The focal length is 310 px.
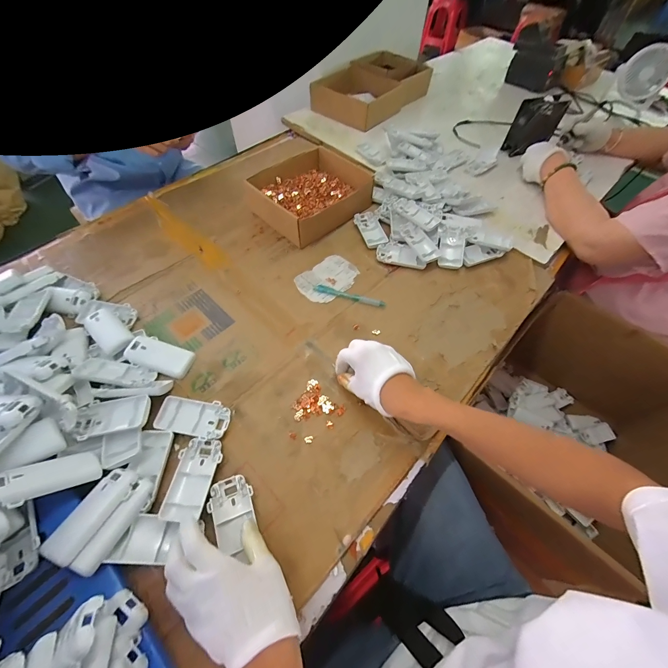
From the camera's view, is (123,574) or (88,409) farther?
(88,409)

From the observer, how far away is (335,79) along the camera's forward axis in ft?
2.917

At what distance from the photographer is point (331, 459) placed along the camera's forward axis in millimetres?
410

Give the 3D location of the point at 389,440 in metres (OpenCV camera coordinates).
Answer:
(0.077, 0.147, 0.426)

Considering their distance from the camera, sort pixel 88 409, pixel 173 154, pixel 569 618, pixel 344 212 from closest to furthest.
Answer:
1. pixel 569 618
2. pixel 88 409
3. pixel 344 212
4. pixel 173 154

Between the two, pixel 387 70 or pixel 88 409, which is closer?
pixel 88 409

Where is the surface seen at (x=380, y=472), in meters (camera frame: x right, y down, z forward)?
(0.061, 0.181, 0.403)

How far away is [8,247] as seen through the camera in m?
1.482

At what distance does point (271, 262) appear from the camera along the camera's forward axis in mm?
584

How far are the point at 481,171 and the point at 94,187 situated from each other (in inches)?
37.73

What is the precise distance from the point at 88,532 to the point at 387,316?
46.5 centimetres

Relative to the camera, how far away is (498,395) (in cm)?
81.8

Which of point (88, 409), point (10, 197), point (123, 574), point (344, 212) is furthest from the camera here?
point (10, 197)

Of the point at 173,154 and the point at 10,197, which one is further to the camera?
the point at 10,197

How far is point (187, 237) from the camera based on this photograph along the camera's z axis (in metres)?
0.603

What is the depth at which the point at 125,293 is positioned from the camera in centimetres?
53.5

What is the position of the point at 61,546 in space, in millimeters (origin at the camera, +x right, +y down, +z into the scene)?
(-268, 209, 304)

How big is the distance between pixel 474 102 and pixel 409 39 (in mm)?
340

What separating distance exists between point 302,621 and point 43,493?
30.7cm

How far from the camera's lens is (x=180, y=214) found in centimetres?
63.9

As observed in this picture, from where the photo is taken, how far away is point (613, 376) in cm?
74.6

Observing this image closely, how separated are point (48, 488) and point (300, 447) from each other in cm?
27.4

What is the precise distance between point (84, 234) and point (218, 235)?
265 mm
